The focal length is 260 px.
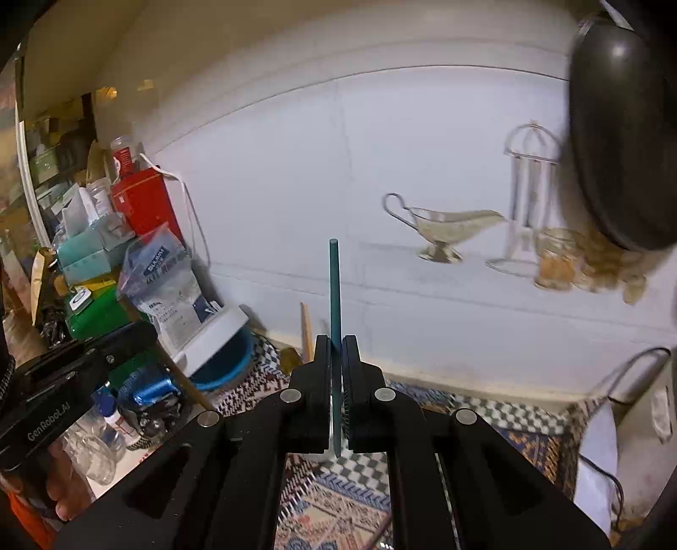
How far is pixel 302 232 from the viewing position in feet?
1.164

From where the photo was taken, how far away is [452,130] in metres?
0.198

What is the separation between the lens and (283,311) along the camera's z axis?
0.481m

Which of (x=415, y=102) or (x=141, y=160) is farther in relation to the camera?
(x=141, y=160)

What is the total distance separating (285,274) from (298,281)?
0.025 m

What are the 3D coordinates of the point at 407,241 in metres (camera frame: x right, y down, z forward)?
(0.088, -0.044, 0.290)

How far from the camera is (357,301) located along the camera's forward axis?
1.242 feet

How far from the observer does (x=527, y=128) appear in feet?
0.519

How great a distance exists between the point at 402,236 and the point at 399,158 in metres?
0.090

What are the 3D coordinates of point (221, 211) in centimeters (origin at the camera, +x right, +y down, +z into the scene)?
(-18.7, -11.7, 41.1)

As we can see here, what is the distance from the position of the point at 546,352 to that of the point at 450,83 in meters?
0.353

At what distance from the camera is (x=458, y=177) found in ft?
0.730

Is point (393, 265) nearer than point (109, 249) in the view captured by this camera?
Yes

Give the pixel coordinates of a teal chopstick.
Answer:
(334, 288)

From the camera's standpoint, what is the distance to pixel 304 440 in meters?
0.064

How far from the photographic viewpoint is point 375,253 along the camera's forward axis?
0.319 m

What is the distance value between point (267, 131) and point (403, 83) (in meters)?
0.179

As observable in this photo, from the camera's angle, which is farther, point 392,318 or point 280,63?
point 392,318
